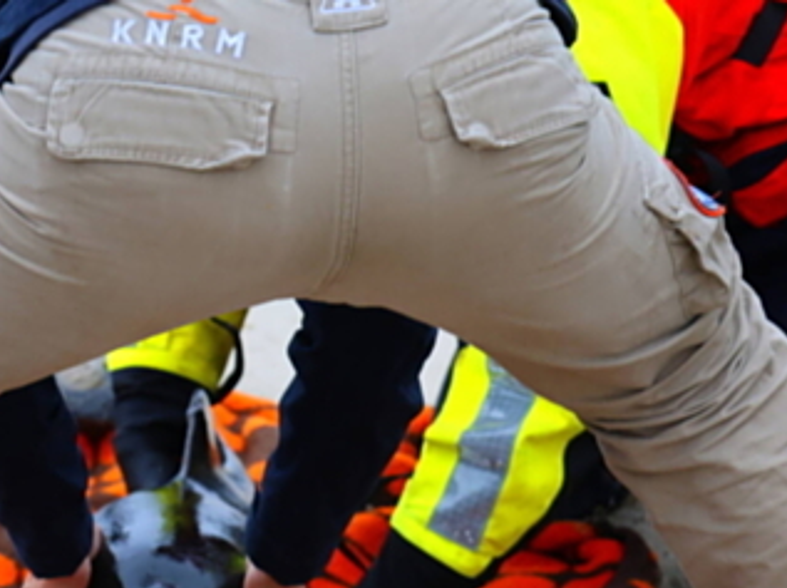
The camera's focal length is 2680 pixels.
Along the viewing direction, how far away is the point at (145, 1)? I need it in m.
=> About 2.02 meters from the camera.
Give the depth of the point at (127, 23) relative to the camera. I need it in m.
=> I'd estimate 2.01 meters.
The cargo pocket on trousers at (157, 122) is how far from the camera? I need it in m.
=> Depth: 2.00 meters.
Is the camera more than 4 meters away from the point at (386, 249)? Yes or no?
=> no
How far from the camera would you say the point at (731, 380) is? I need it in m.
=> It's roughly 2.24 meters from the lens.
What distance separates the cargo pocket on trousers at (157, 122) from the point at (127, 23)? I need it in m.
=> They're about 0.08 meters apart.
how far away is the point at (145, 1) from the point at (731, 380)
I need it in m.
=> Straight line: 0.60 meters.
